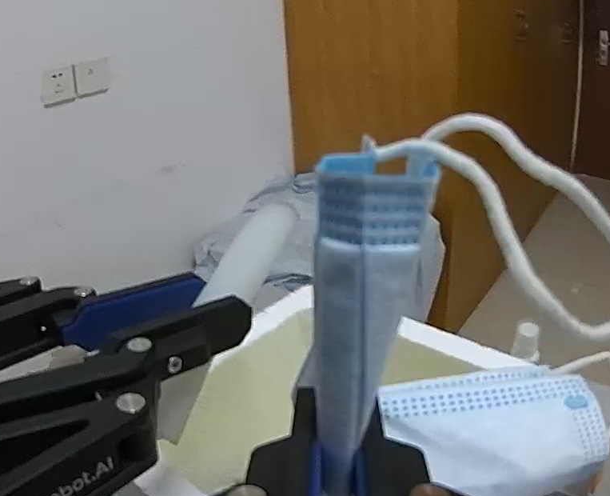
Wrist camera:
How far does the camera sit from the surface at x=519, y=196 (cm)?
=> approximately 206.9 cm
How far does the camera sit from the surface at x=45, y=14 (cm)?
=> approximately 89.8 cm
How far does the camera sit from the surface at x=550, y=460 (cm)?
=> approximately 11.9 cm
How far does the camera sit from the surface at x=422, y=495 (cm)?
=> approximately 7.7 cm
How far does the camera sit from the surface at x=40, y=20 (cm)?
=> approximately 89.2 cm
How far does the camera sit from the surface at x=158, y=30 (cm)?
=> approximately 114.9 cm
